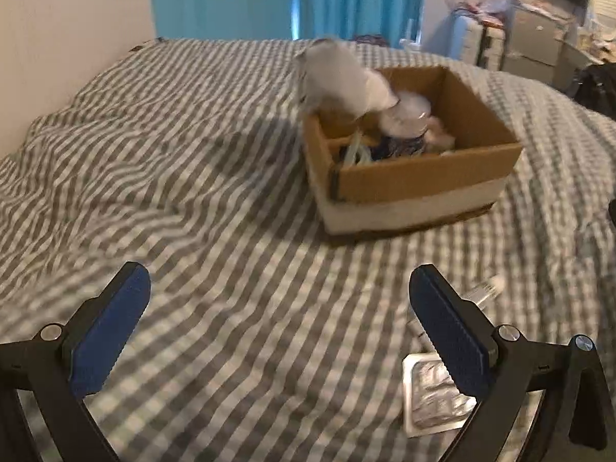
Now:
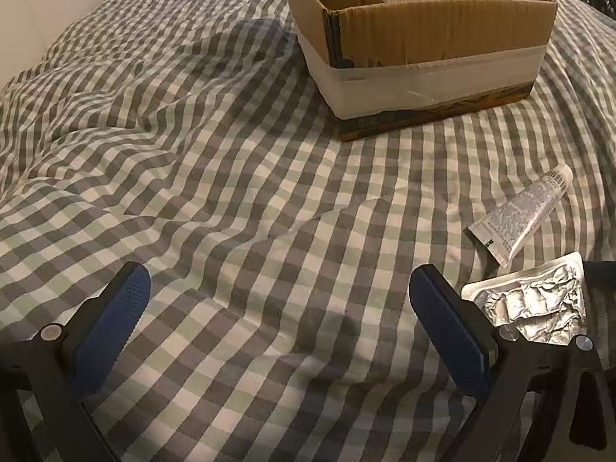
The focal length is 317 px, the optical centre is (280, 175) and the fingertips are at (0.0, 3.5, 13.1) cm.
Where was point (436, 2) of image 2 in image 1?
[415, 163]
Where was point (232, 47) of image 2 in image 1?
[249, 148]
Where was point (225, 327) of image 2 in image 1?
[241, 378]
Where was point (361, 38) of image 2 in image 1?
[354, 184]
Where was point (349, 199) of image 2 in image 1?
[328, 296]
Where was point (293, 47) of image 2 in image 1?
[298, 153]
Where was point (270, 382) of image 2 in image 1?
[267, 412]
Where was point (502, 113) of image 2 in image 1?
[460, 229]
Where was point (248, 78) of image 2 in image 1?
[261, 185]
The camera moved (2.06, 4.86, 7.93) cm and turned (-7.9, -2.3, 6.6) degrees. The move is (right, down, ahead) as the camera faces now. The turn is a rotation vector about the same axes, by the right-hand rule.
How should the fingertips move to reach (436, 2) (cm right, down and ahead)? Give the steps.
Same point in image 1: (415, 163)
Lens distortion: too large to triangulate
Depth ≈ 15.8 cm
Right of the camera ≈ 9.7 cm
Down from the camera ≈ -10.8 cm
Offset = (right, down, depth) − fingertips = (9.7, -10.8, 15.8) − (0.0, 3.5, 13.1) = (9.7, -14.3, 2.7) cm
Would closing now pinch that exact spot? no
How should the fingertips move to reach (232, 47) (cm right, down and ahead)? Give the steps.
Same point in image 1: (249, 148)
Lens distortion: too large to triangulate
Depth ≈ 31.3 cm
Right of the camera ≈ -5.1 cm
Down from the camera ≈ -13.5 cm
Offset = (right, down, depth) − fingertips = (-5.1, -13.5, 31.3) − (0.0, 3.5, 13.1) = (-5.1, -17.0, 18.2) cm
Would closing now pinch that exact spot? no
